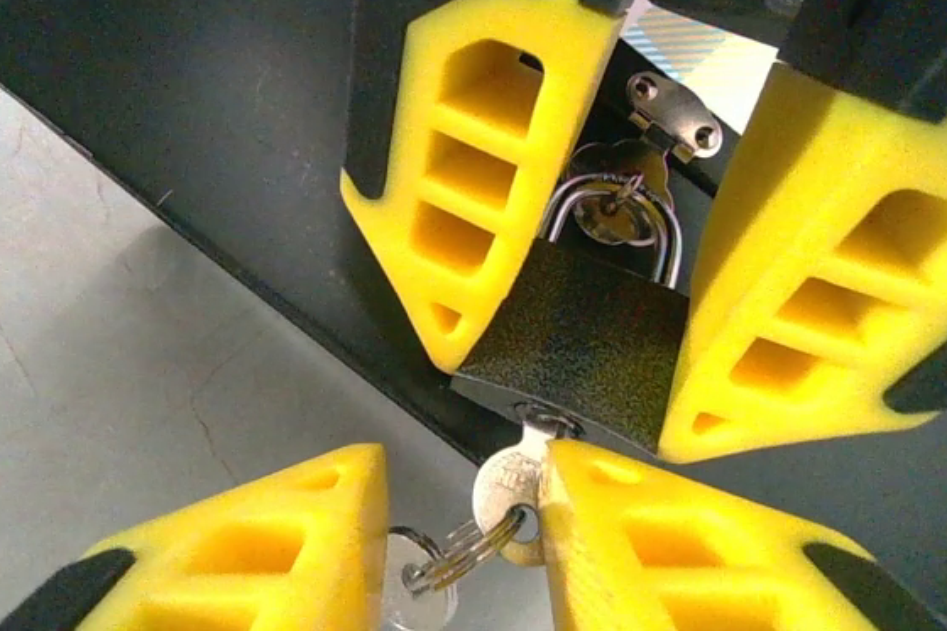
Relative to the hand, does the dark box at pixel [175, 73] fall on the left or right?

left

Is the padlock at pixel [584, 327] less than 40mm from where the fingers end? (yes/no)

yes

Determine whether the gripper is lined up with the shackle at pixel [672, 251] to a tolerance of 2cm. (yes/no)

no

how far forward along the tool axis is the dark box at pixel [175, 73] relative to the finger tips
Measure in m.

about 0.054m

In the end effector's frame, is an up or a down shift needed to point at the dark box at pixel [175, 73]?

up

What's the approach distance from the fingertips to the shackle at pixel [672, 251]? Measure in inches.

about 1.7in

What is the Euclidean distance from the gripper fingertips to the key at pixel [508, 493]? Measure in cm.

about 0.8cm

